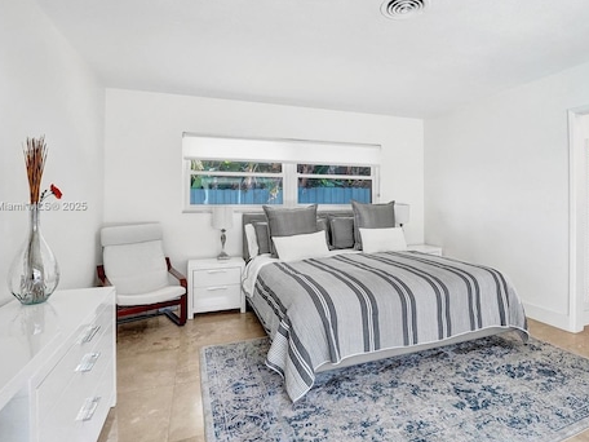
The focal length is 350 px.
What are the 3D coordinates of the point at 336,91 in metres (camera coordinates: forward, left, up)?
(3.96, -0.50, 1.49)

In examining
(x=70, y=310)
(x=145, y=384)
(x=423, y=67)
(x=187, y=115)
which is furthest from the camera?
(x=187, y=115)

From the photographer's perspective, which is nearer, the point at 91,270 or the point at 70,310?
the point at 70,310

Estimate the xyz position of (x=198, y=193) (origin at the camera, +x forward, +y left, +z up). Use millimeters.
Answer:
(4549, 1160, 358)

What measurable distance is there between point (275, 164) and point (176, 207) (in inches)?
52.6

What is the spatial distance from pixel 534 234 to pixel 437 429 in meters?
2.57

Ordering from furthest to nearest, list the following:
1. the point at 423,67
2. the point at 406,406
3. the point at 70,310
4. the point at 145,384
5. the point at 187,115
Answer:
the point at 187,115
the point at 423,67
the point at 145,384
the point at 406,406
the point at 70,310

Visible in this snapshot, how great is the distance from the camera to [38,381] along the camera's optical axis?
49.7 inches

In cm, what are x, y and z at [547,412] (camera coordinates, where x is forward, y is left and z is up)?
(198, -150, -113)

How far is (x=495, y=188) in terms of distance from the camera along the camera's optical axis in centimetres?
396

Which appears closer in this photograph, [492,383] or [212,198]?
[492,383]

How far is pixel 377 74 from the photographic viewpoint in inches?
133

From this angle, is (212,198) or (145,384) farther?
(212,198)

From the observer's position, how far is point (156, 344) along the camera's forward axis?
3.31 m

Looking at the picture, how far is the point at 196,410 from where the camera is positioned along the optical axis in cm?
227

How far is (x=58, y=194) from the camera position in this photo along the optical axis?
6.91 feet

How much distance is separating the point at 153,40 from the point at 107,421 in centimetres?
265

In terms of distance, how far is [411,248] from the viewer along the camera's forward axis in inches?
184

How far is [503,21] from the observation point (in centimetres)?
225

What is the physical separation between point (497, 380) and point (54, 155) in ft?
11.6

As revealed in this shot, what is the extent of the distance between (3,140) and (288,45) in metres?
1.94

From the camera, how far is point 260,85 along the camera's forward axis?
387 cm

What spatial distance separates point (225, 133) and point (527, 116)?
3516 mm
